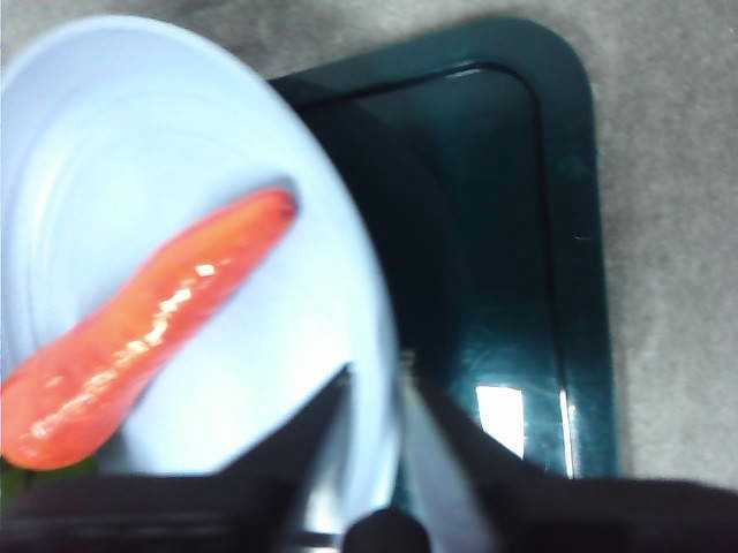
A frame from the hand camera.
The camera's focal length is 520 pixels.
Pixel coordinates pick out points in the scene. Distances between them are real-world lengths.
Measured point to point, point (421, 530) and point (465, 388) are 0.072m apart.
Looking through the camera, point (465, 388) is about 0.158m away.
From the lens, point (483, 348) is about 0.154m away.
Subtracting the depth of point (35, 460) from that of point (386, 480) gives -0.047m.
